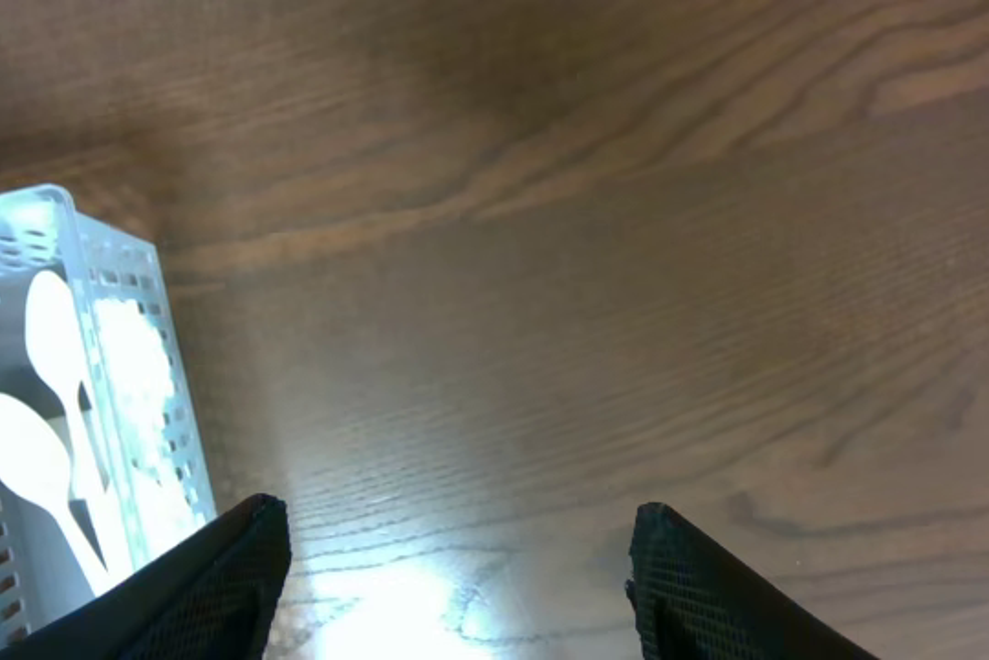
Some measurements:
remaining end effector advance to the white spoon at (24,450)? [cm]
roughly 17.2cm
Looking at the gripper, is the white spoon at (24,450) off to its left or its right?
left
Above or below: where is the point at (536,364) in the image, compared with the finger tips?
above
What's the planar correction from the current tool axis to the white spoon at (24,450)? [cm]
left 22.0cm / down 10.9cm
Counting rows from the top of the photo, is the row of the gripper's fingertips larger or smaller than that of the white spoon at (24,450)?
larger
